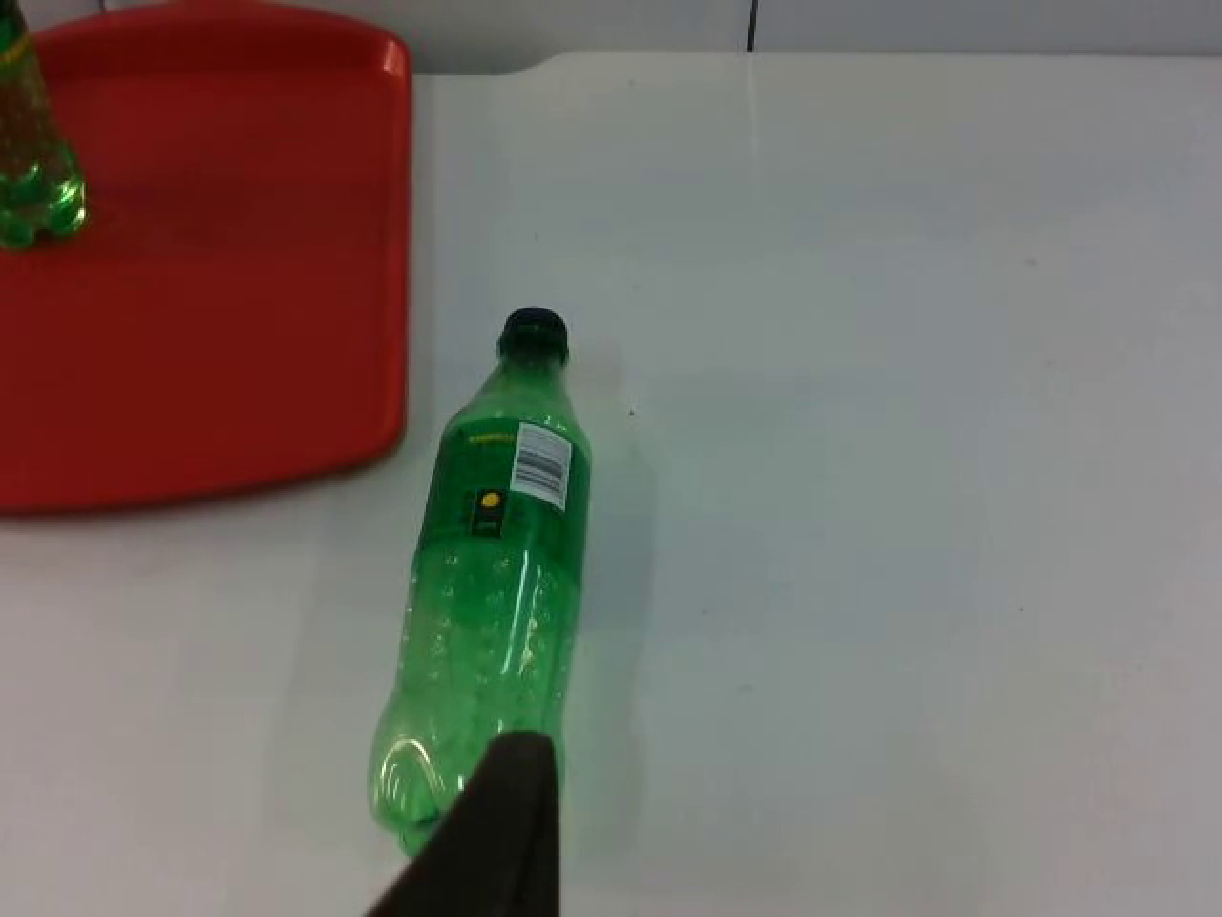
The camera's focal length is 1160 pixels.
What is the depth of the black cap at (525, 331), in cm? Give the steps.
Physical size: about 2.9 cm
Edge pixels: (502, 329), (566, 337)
Apparent size = sqrt((566 - 502)^2 + (337 - 329)^2) = 64 px
Depth = focal length * physical size / apparent size = 1160 * 2.9 / 64 = 52.6 cm
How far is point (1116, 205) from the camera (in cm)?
62.9
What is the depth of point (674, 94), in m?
0.695
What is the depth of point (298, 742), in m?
0.425
